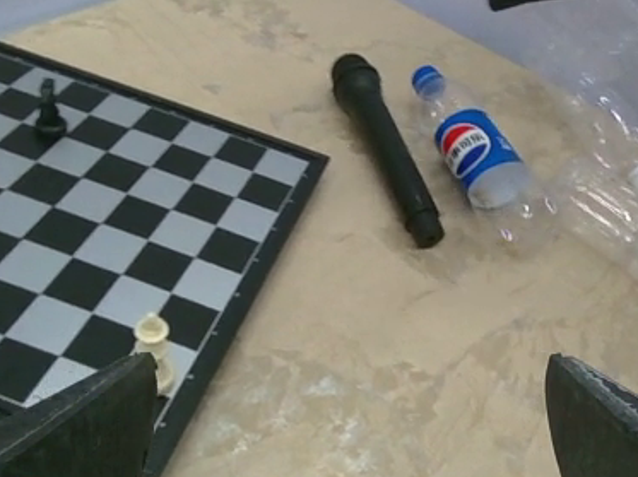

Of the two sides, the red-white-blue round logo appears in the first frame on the right.
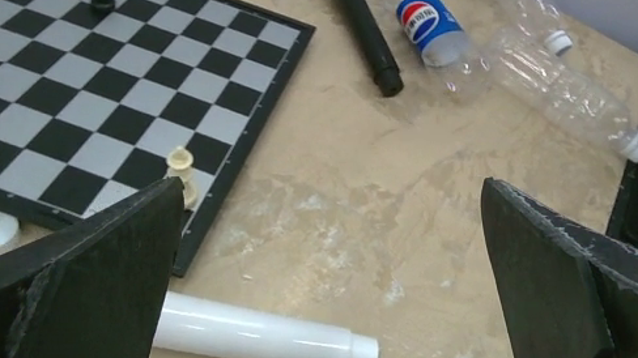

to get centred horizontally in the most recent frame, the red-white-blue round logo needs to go left.
